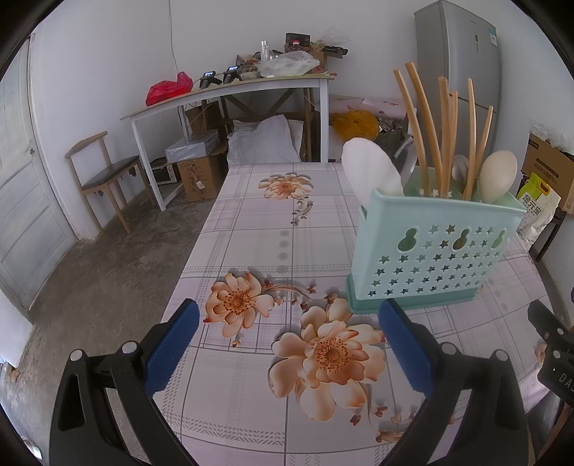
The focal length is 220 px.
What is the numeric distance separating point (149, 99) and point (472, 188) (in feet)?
4.908

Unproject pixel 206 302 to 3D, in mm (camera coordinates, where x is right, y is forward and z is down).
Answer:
(-97, 247, 74)

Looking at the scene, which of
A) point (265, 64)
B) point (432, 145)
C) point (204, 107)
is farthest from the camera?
point (204, 107)

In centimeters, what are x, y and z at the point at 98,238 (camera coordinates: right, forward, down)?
(-139.7, 119.2, -1.9)

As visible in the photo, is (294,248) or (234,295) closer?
(234,295)

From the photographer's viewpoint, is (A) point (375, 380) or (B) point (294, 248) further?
(B) point (294, 248)

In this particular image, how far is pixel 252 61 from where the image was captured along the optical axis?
129.7 centimetres

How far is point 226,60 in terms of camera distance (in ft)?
5.128

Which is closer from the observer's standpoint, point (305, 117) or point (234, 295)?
point (234, 295)

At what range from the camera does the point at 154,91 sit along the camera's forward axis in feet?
2.962

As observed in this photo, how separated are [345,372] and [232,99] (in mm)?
2043

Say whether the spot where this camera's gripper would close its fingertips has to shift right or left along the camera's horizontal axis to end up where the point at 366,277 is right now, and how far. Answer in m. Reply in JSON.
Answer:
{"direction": "right", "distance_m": 0.072}

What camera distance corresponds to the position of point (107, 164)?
1.204 meters

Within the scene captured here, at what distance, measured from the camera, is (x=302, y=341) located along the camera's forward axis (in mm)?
206

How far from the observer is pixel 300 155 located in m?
1.556

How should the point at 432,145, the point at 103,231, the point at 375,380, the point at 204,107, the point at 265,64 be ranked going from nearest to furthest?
the point at 432,145, the point at 375,380, the point at 265,64, the point at 103,231, the point at 204,107

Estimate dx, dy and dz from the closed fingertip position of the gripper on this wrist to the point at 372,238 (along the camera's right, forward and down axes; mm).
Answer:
(65, 30, -37)

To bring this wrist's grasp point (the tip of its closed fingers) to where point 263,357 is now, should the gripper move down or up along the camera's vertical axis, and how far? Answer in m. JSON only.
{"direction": "down", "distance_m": 0.079}

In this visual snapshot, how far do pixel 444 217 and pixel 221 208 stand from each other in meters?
0.367

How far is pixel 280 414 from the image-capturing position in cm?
14.7

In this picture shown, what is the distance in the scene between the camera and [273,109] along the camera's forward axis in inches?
62.53

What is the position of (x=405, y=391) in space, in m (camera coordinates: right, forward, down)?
(0.111, 0.149, 0.141)

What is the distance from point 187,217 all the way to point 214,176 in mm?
312

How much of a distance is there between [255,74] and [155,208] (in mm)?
1147

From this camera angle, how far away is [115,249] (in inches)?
43.10

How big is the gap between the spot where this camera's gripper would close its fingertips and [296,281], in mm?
137

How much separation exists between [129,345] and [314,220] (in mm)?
324
